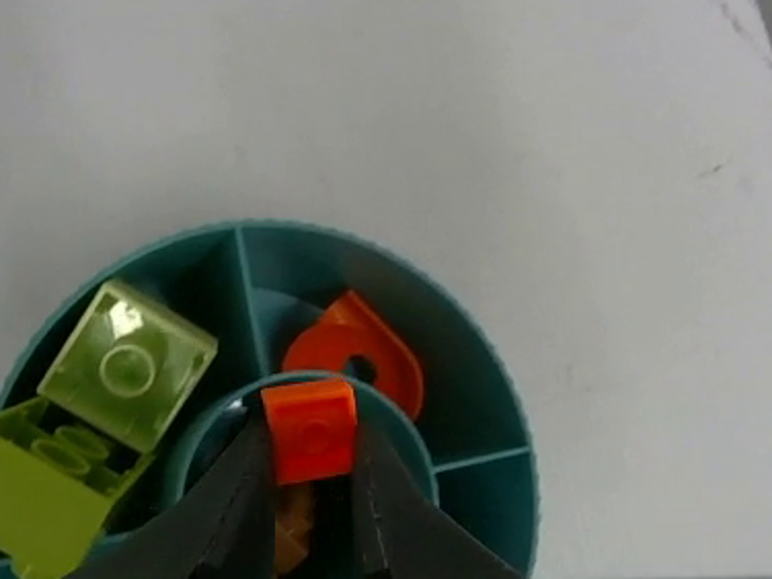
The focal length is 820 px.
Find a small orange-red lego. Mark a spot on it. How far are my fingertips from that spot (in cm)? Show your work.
Where the fingertips would meet: pixel (316, 443), depth ≈ 14.9 cm
Small orange-red lego: pixel (311, 415), depth ≈ 14.4 cm
Forward = object depth - fingertip depth = 14.4 - 14.9 = -0.5 cm
Right of the fingertips ≈ -0.1 cm
Down from the fingertips ≈ -0.6 cm
Straight-line distance = √(forward² + right² + down²) = √((-0.5)² + (-0.1)² + (-0.6)²) = 0.8 cm
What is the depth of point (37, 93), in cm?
29.5
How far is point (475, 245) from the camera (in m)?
0.35
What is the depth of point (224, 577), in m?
0.08
